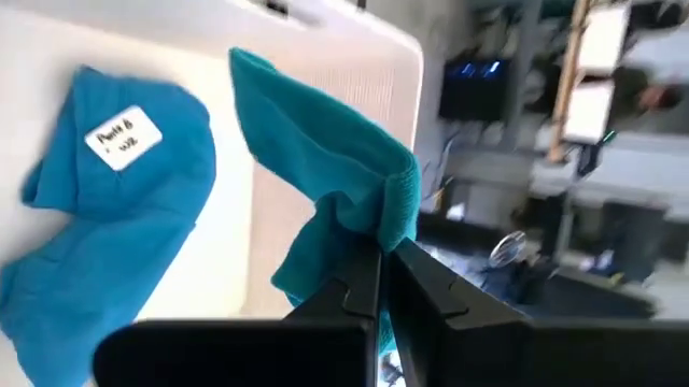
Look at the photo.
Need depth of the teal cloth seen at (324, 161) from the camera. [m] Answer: 0.114 m
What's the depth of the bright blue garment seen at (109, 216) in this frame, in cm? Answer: 30.6 cm
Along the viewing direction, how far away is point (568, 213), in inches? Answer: 102.4 in
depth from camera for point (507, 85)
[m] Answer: 2.326 m
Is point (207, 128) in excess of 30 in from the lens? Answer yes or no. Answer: no
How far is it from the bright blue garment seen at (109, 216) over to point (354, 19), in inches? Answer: 10.5 in
